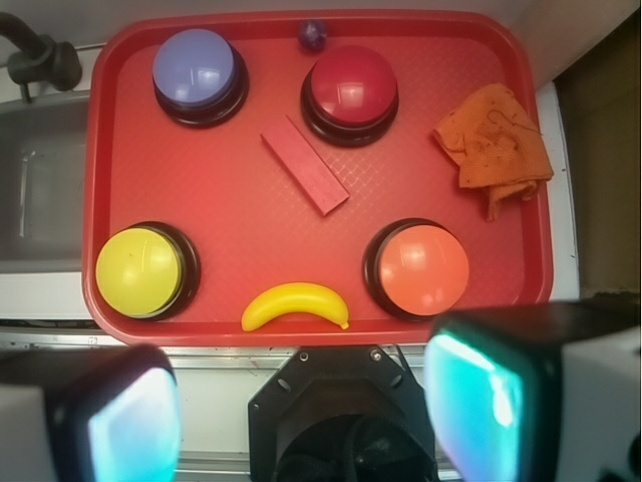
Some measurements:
For this image, determine the depth of the point at (406, 264). Answer in millimetres. Answer: 268
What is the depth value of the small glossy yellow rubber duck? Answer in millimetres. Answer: Small glossy yellow rubber duck not visible
Give me the range from the camera to the toy banana. Answer in millimetres. Answer: 285
